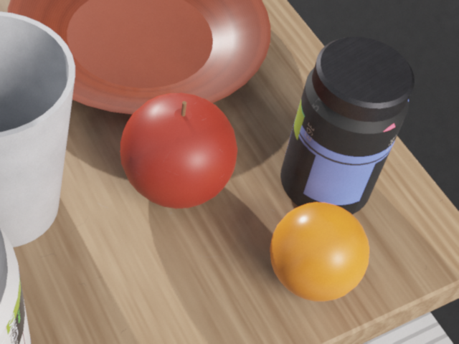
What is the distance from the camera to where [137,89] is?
0.545m

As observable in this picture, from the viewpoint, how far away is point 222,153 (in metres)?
0.458

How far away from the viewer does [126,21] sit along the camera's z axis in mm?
589

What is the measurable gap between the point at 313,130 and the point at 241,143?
0.094 metres

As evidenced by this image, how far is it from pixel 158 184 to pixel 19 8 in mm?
196

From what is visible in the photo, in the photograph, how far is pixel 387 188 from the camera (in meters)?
0.525

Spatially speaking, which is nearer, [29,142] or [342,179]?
[29,142]

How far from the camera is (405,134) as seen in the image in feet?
3.810

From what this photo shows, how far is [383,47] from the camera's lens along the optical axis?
0.448 meters

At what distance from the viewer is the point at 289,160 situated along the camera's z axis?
19.22 inches

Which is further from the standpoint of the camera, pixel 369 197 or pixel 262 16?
pixel 262 16

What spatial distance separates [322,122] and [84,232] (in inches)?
6.20

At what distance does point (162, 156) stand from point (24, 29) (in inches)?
4.02

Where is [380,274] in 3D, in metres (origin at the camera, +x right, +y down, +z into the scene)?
(0.093, 0.063, 0.482)

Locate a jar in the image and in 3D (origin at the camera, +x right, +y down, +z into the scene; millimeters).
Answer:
(346, 123), at (64, -27, 432)

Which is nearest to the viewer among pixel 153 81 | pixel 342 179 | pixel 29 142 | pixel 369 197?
pixel 29 142

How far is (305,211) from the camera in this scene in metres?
0.440

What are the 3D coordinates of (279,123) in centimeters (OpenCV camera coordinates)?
(3.5, -3.4, 54.9)
